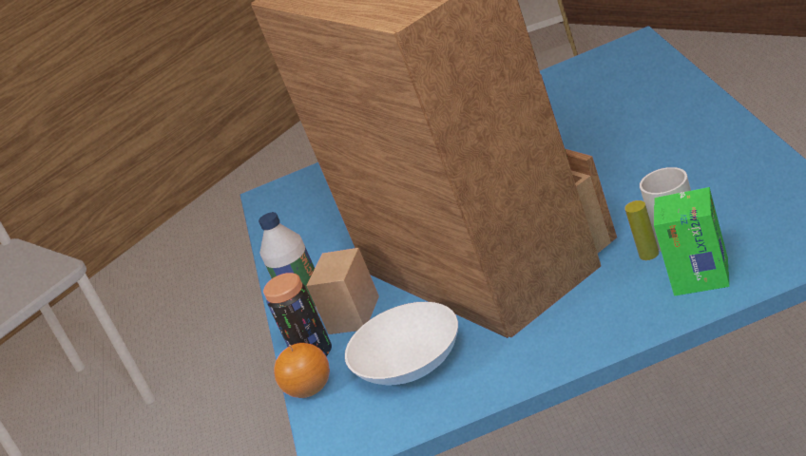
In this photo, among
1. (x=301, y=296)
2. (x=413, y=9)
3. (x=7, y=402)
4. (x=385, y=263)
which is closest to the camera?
(x=413, y=9)

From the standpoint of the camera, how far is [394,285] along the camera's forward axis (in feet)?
6.705

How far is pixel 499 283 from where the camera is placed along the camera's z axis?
1795mm

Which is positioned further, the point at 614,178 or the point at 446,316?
the point at 614,178

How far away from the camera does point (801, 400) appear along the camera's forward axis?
2770 mm

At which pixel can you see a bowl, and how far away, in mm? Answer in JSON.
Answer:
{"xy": [402, 343], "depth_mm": 1901}

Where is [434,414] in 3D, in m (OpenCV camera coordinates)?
(0.042, 0.247, 1.747)

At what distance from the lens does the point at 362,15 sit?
169.0 centimetres

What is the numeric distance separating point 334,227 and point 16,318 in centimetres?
133.1

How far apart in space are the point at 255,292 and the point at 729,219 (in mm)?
2225

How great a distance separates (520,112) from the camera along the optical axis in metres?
1.745

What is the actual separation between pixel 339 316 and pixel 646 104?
685 millimetres

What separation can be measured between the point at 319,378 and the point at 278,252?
240 mm

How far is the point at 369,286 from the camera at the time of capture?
200.6 centimetres

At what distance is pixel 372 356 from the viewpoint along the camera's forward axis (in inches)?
74.20

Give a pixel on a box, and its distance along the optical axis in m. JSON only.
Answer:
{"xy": [343, 291], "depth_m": 1.937}

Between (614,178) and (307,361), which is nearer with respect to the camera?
(307,361)

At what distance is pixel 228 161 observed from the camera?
4663mm

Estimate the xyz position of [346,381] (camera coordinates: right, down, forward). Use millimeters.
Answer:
(-80, 218, 1878)
